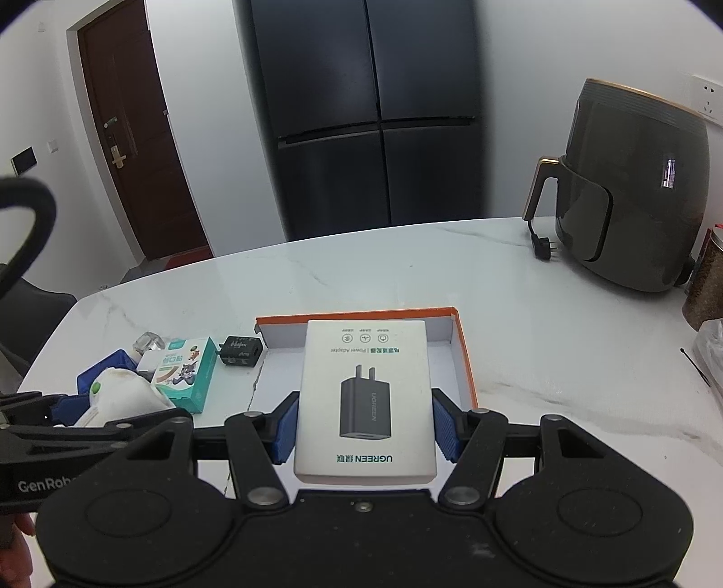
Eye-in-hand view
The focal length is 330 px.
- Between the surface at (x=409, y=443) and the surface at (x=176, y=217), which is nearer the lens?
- the surface at (x=409, y=443)
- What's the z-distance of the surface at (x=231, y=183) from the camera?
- 1.202 m
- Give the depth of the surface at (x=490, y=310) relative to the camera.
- 0.418 m
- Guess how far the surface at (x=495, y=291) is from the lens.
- 0.446 m
